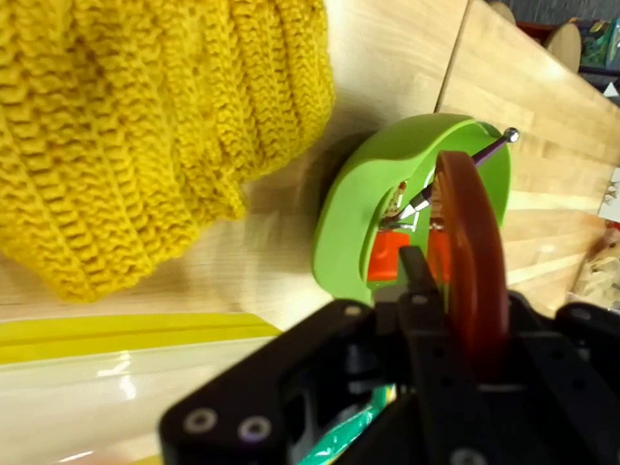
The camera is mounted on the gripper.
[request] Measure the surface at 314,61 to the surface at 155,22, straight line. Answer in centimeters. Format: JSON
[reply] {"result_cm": 9.9}
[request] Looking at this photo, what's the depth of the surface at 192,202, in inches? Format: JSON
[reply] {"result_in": 9.9}
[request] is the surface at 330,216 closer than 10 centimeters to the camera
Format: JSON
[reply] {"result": false}
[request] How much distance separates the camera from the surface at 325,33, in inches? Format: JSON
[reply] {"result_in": 11.3}
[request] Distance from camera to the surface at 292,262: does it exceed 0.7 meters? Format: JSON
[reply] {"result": false}
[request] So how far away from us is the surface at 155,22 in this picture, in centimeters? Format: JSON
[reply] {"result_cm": 20.8}
